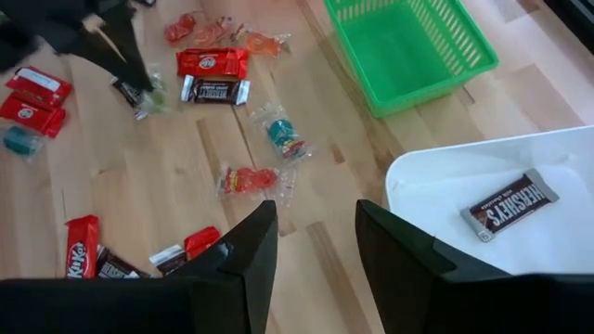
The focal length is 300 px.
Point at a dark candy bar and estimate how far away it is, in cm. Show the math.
Pixel: (526, 195)
Edge pixels: (472, 228), (545, 184)
Size in pixels = √((545 - 472)² + (228 - 184)²) = 85 px
Physical size ≈ 7.6 cm
Distance = focal length × physical size / size in pixels = 300 × 7.6 / 85 = 26.8 cm
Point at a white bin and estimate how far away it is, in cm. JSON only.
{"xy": [442, 179], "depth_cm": 27.8}
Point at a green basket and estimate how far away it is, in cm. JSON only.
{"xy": [418, 47], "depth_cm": 32.4}
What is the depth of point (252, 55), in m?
0.35
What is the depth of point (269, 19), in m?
0.37
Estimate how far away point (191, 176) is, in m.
0.32
